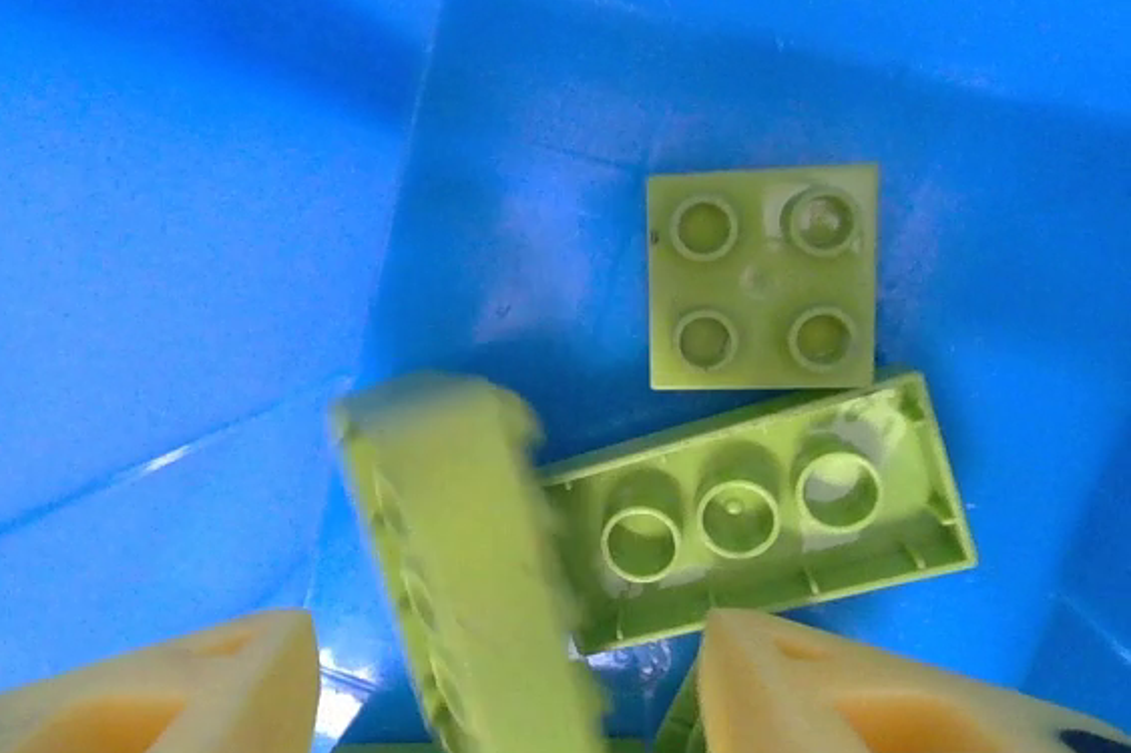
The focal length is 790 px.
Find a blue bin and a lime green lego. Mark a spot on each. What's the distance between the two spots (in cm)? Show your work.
Blue bin: at (436, 125), depth ~ 13.4 cm
Lime green lego: at (762, 256), depth ~ 11.1 cm
Difference in the image plane ~ 5.4 cm
Depth difference = 13.4 - 11.1 = 2.3 cm
Straight-line distance = sqrt(difference in the image plane**2 + depth difference**2) = sqrt(5.4**2 + 2.3**2) = 5.9 cm
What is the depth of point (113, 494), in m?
0.090
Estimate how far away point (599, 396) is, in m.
0.139
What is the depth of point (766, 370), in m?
0.114
